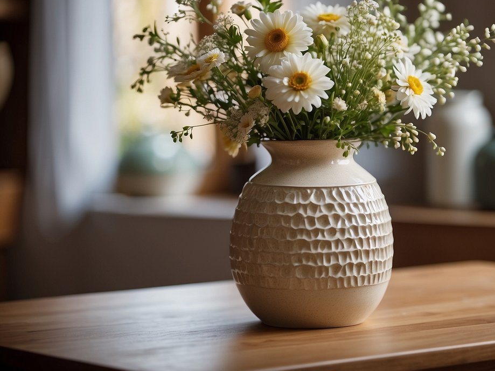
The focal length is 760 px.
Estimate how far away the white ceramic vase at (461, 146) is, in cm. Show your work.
Edge pixels: (460, 89), (457, 208)
Physical size: about 39.8 cm
Size in pixels = sqrt((460 - 457)^2 + (208 - 89)^2) = 119 px
Distance = focal length * physical size / size in pixels = 760 * 39.8 / 119 = 254.2 cm
